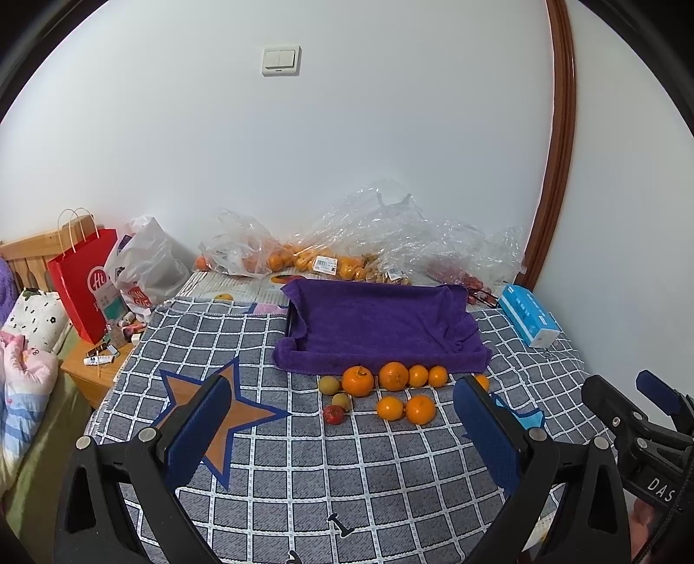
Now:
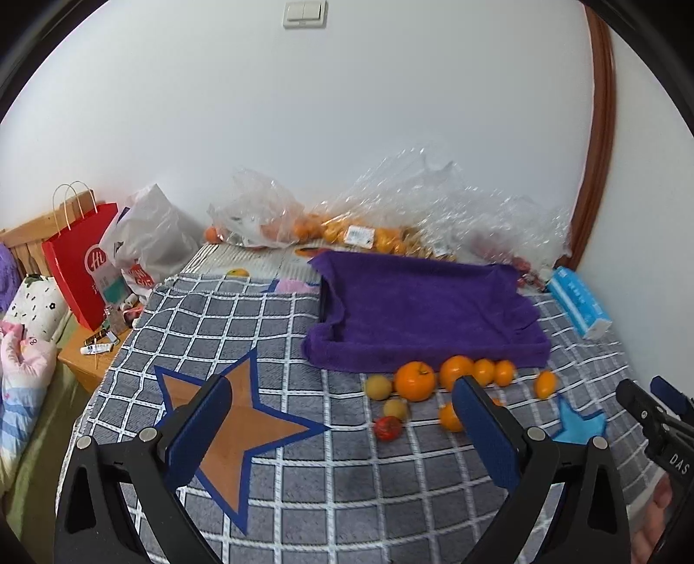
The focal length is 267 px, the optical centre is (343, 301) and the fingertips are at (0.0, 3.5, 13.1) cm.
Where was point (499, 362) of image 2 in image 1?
[432, 367]
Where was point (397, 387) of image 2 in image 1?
[343, 385]
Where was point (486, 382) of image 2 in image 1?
[421, 384]
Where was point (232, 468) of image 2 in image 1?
[219, 441]
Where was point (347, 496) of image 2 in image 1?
[301, 462]
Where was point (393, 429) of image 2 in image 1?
[336, 414]
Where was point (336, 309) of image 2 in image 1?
[300, 326]
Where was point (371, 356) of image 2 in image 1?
[324, 362]
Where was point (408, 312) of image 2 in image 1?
[362, 329]
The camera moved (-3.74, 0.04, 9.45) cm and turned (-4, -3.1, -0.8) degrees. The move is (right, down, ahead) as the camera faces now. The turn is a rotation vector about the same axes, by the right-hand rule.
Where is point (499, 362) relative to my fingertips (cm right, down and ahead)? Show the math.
In image 1: (432, 367)
Lens distortion: too large to triangulate
Depth by eye ≈ 28.9 cm
Right of the camera ≈ 19.6 cm
Down from the camera ≈ 7.6 cm
Offset = (right, down, depth) - fingertips = (19.6, 7.6, 28.9) - (0.0, 3.5, 13.1) = (19.6, 4.1, 15.8) cm
Between the fingers? no
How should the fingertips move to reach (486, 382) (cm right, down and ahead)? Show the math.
In image 1: (421, 384)
Lens distortion: too large to triangulate
Depth by eye ≈ 27.2 cm
Right of the camera ≈ 16.9 cm
Down from the camera ≈ 9.6 cm
Offset = (right, down, depth) - fingertips = (16.9, 9.6, 27.2) - (0.0, 3.5, 13.1) = (16.9, 6.1, 14.1) cm
Between the fingers? no
